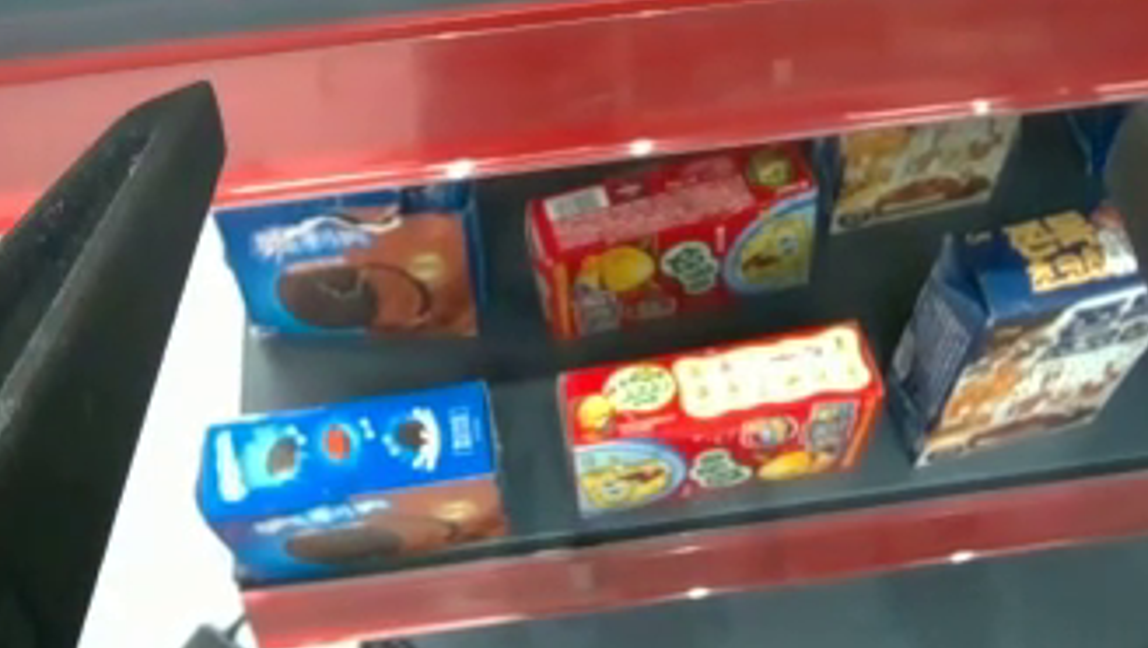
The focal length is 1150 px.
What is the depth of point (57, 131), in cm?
24.2
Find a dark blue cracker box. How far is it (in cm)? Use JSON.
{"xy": [351, 485], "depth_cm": 48.7}
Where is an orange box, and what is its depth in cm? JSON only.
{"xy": [694, 425], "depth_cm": 50.4}
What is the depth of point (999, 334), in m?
0.469
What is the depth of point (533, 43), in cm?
23.9
